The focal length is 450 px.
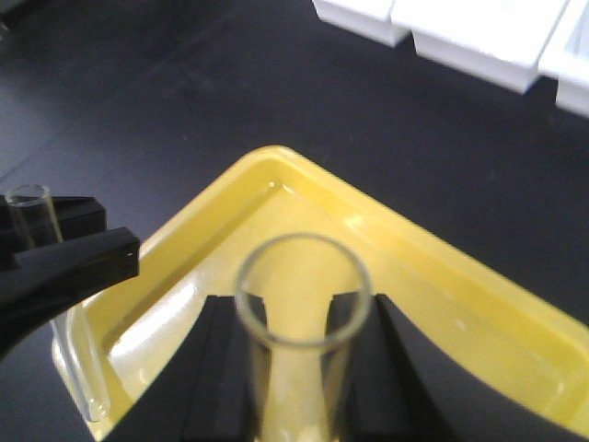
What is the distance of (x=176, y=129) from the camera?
1.768 ft

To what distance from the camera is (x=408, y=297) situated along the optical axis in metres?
0.35

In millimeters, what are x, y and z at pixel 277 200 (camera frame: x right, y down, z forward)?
(-18, -6, 435)

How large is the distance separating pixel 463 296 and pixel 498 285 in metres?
0.03

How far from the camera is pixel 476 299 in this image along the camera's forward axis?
316 mm

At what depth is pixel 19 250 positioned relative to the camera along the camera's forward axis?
0.18 meters

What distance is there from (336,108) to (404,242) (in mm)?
203

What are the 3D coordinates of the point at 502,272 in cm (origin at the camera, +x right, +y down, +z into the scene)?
(15.2, 4.8, 34.0)

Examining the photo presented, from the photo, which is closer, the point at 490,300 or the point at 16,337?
the point at 16,337

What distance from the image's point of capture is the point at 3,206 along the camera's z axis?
0.19 m

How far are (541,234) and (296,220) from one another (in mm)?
197

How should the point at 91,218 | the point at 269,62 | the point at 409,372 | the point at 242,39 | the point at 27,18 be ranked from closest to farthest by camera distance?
the point at 409,372
the point at 91,218
the point at 269,62
the point at 242,39
the point at 27,18

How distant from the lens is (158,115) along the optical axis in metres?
0.56

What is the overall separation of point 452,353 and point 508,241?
99 mm

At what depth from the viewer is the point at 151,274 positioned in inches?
15.80

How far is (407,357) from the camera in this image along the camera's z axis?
0.283 feet

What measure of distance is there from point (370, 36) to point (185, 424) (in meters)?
0.54

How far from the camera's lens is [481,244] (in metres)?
0.36

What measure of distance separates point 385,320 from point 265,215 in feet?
1.08

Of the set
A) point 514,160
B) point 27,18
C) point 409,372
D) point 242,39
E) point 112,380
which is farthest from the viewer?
point 27,18

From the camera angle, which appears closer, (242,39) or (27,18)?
(242,39)

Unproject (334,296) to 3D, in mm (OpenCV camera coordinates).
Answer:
(9, 21, 108)

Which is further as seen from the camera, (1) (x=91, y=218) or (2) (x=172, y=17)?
(2) (x=172, y=17)
